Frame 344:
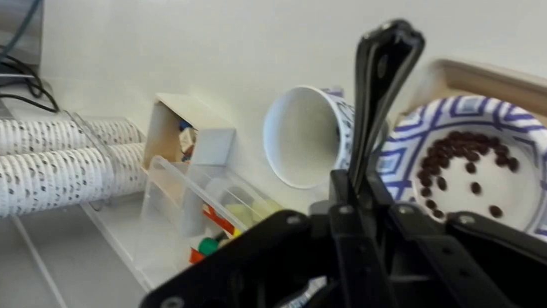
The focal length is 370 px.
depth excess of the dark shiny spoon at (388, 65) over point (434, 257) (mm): 39
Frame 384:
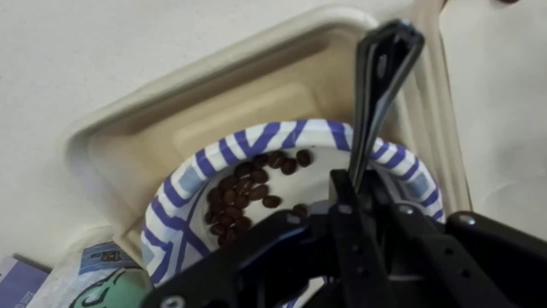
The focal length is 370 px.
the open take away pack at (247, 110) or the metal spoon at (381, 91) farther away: open take away pack
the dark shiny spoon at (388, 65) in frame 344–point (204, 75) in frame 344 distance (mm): 487
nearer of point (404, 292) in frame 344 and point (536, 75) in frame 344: point (404, 292) in frame 344
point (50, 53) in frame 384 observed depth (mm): 162
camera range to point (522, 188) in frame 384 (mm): 217
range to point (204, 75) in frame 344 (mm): 585
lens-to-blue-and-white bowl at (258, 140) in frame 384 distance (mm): 132
